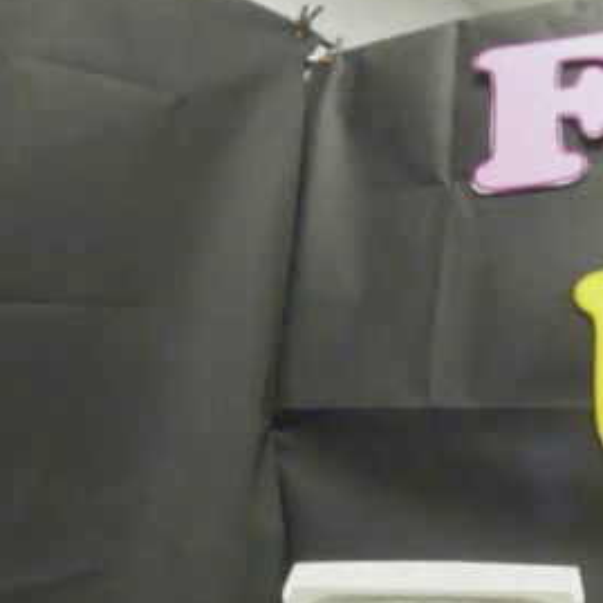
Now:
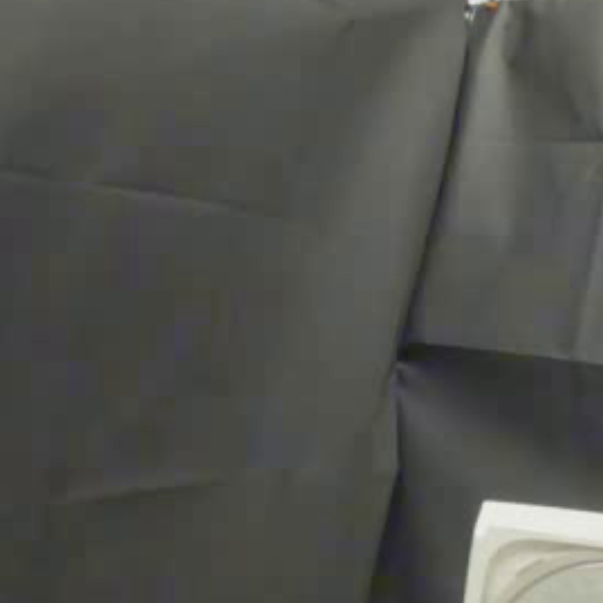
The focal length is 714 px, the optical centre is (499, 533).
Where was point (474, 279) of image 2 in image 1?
[331, 338]
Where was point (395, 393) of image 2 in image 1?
[273, 461]
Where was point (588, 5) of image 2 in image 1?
[415, 45]
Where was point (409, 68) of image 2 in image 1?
[248, 138]
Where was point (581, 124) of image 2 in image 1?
[415, 169]
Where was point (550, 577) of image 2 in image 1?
out of view
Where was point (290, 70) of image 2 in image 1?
[124, 162]
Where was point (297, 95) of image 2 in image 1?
[133, 185]
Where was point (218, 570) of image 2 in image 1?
out of view
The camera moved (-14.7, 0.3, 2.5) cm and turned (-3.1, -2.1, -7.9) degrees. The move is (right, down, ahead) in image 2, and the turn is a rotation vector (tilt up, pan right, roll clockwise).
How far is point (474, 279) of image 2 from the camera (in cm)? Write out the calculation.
Match in image 1: (331, 338)
Lens distortion: too large to triangulate
Estimated depth ≈ 115.7 cm
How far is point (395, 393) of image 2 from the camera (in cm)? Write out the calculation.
Match in image 1: (273, 461)
Lens distortion: too large to triangulate
Estimated depth ≈ 122.4 cm
